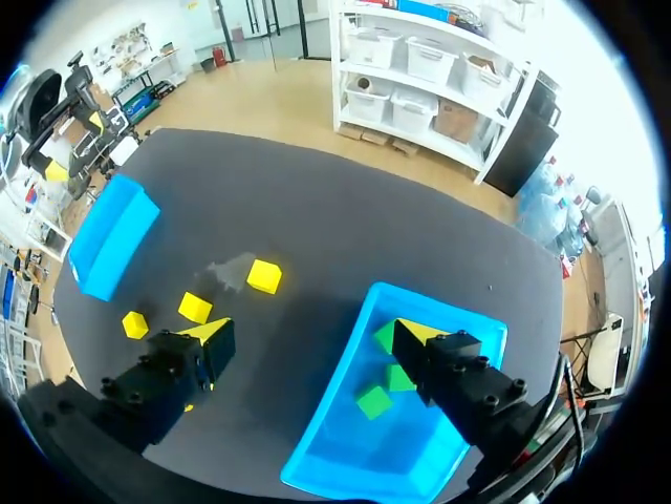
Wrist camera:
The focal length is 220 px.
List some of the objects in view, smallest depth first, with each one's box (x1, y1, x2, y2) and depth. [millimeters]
1. green cube: [356, 385, 393, 420], 178 mm
2. green cube: [387, 364, 416, 392], 184 mm
3. green cube: [373, 320, 395, 355], 217 mm
4. yellow cube: [178, 292, 213, 324], 236 mm
5. yellow cube: [246, 259, 282, 294], 252 mm
6. white plastic storage box: [391, 87, 438, 133], 1059 mm
7. brown cardboard box: [434, 98, 478, 143], 1064 mm
8. white plastic storage box: [346, 77, 392, 123], 1175 mm
9. brown cardboard box: [362, 129, 390, 146], 1369 mm
10. brown cardboard box: [338, 123, 364, 140], 1408 mm

